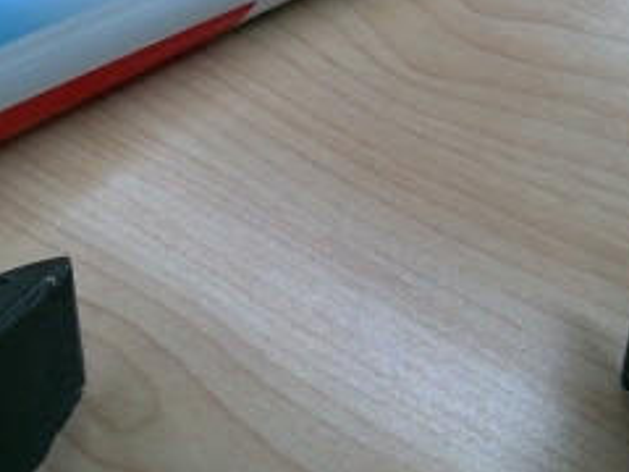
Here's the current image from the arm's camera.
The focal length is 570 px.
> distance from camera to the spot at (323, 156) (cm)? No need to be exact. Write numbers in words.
twelve centimetres
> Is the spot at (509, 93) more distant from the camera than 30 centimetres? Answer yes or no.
no
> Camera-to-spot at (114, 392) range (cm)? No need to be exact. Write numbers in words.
ten centimetres
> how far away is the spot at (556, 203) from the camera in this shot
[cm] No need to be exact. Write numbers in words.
twelve centimetres
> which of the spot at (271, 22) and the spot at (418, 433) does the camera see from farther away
the spot at (271, 22)
